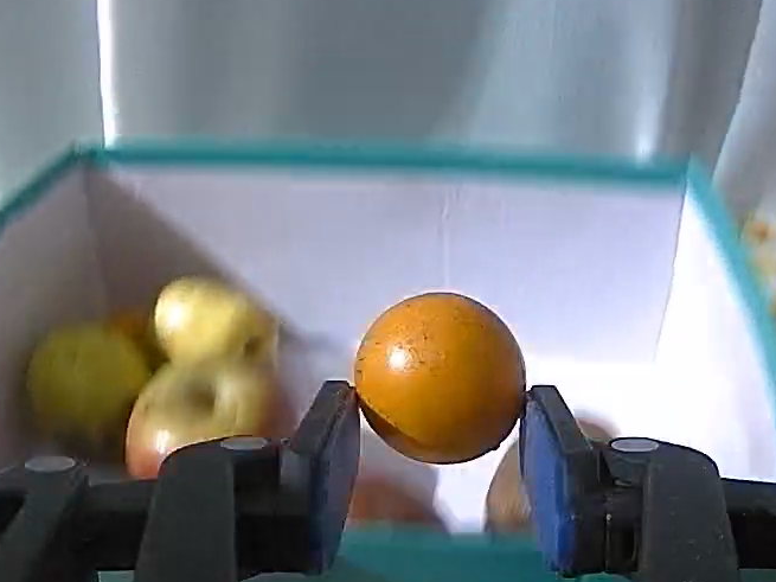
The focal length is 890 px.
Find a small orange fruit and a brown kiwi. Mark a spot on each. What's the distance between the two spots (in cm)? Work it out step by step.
Small orange fruit: at (438, 376), depth ≈ 13.1 cm
Brown kiwi: at (498, 504), depth ≈ 30.7 cm
Offset in the image plane ≈ 8.8 cm
Depth offset = 30.7 - 13.1 = 17.6 cm
Straight-line distance = sqrt(offset in the image plane^2 + depth offset^2) = sqrt(8.8^2 + 17.6^2) = 19.7 cm
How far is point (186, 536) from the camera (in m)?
0.075
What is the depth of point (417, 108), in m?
0.484
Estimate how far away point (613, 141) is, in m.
0.486
